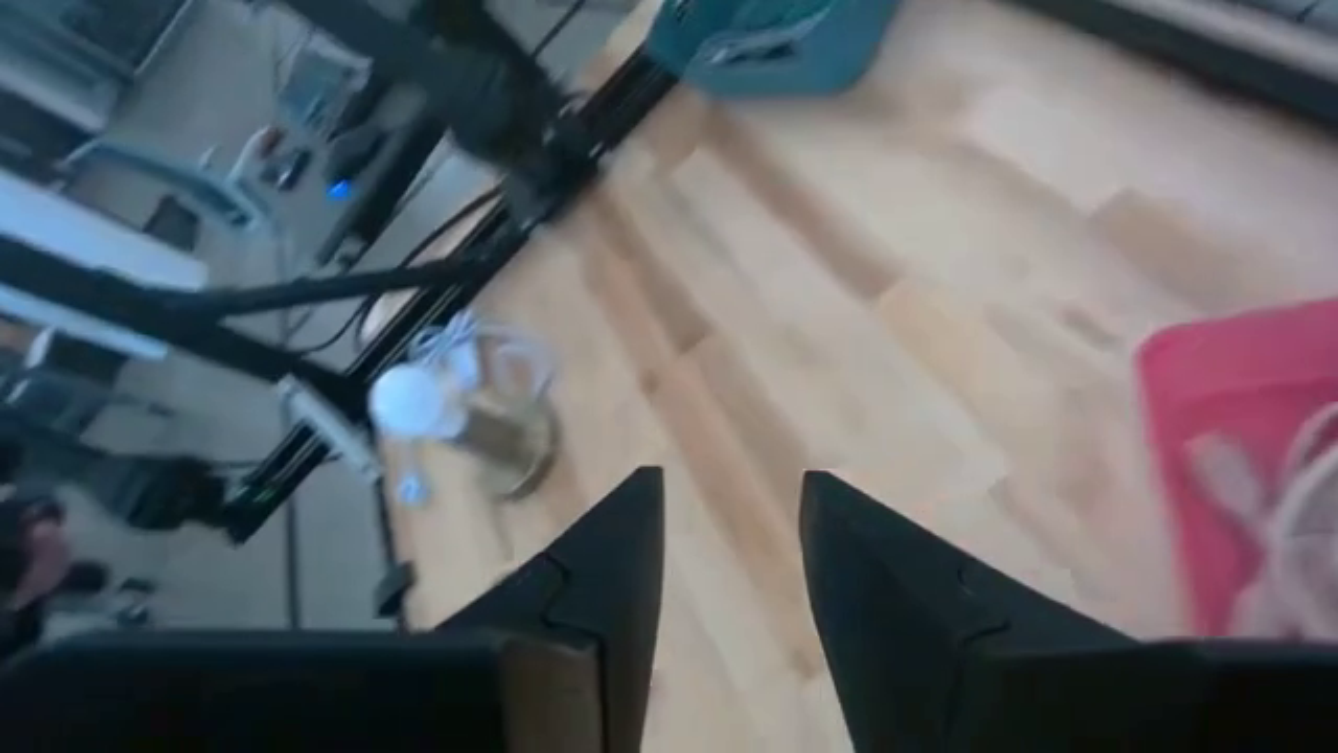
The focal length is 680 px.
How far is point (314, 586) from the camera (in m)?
2.290
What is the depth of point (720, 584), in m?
0.461
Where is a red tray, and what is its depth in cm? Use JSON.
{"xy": [1238, 375], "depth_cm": 31.9}
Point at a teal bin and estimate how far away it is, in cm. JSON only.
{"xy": [749, 49], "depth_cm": 59.9}
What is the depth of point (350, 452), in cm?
75.2
